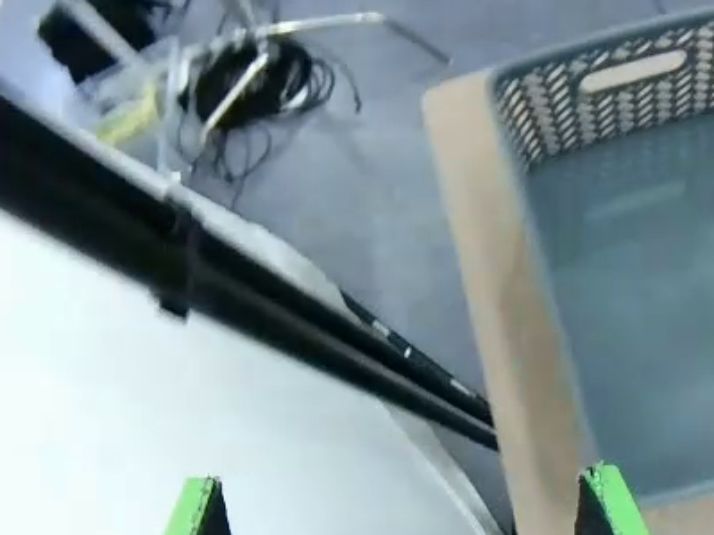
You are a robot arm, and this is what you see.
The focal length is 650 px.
point <641, 138> depth value = 498 mm
estimated depth of point <65, 301> = 663 mm
farther object (point <561, 383> | point <208, 117>) = point <208, 117>
point <541, 328> distance to camera = 484 mm
estimated depth of point <469, 369> = 1406 mm
